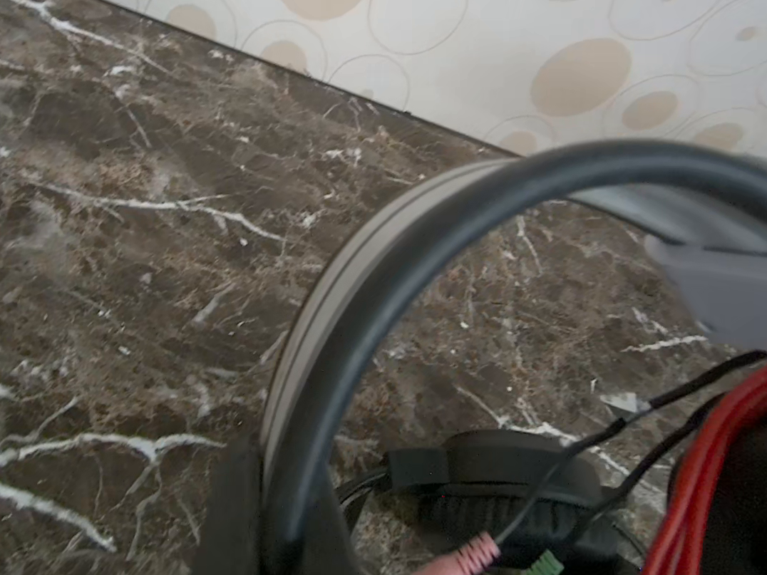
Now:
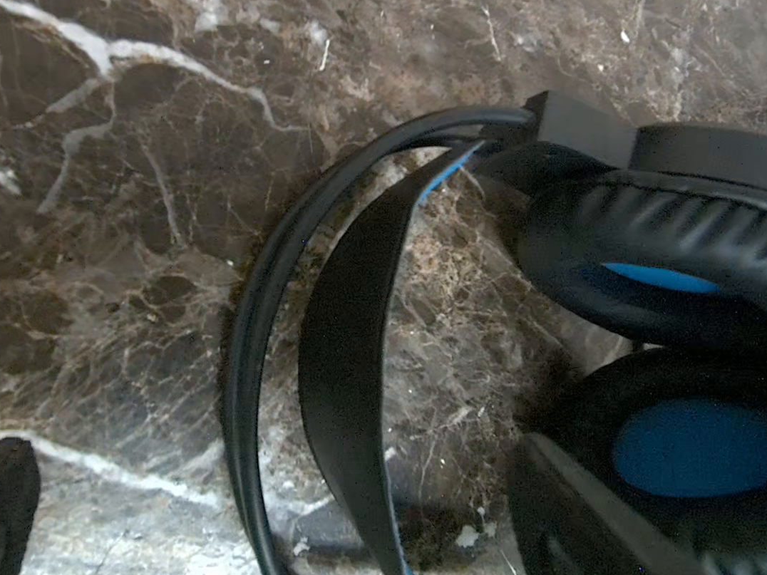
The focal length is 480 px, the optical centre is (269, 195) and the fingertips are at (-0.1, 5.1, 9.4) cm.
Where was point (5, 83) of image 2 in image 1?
[104, 484]
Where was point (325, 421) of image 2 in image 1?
out of view
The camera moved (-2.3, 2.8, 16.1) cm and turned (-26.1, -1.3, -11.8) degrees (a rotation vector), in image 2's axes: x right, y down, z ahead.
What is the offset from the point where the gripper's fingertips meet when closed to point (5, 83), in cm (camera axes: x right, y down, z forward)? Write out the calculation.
Same point in image 1: (104, 484)
Lens distortion: small, but non-square pixels can throw off triangulation
Estimated depth: about 13.8 cm
Right of the camera: about -7.6 cm
Down from the camera: about -3.0 cm
Offset = (right, down, depth) - fingertips = (-7.6, -3.0, 13.8) - (-0.1, 5.1, 9.4) = (-7.5, -8.1, 4.4) cm
Between the fingers? no
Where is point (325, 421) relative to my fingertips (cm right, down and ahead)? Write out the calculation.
Same point in image 1: out of view, so can't triangulate
Estimated depth: about 14.0 cm
Right of the camera: about 1.6 cm
Down from the camera: about 6.2 cm
Offset = (right, down, depth) - fingertips = (1.6, 6.2, 14.0) - (-0.1, 5.1, 9.4) = (1.7, 1.1, 4.6) cm
Between the fingers? no
